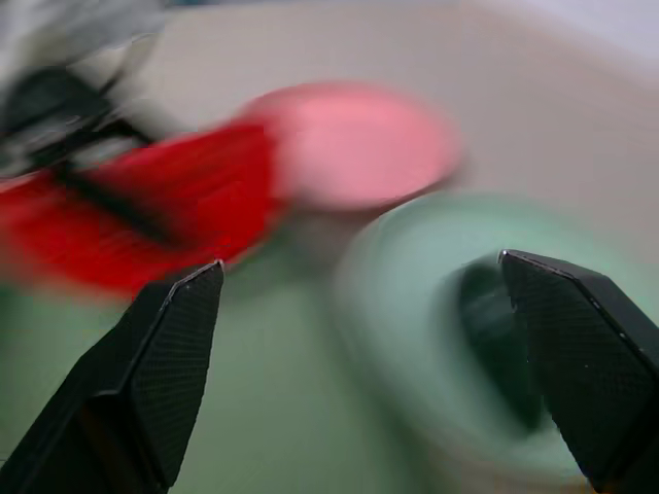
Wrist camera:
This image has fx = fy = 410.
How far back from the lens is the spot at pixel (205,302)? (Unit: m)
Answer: 0.089
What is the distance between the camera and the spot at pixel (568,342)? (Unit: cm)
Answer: 7.5
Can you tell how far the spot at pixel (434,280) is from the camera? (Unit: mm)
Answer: 244
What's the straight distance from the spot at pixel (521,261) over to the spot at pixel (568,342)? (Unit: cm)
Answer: 2.4
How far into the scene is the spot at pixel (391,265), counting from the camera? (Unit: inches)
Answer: 9.9
